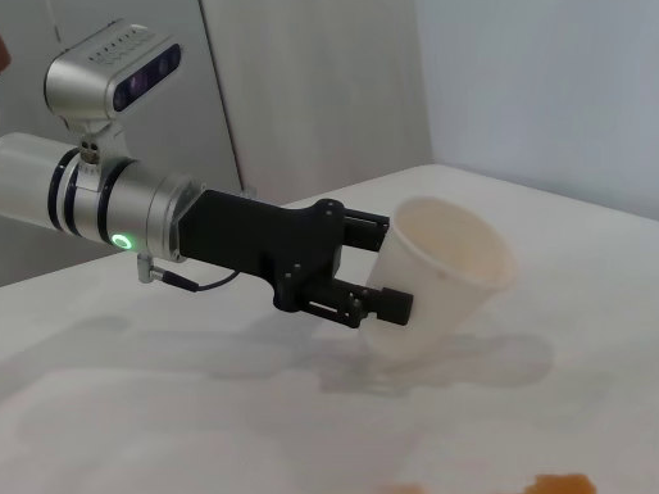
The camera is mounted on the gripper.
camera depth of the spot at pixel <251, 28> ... 1497 millimetres.
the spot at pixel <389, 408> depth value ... 439 millimetres.
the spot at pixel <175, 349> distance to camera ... 557 millimetres.
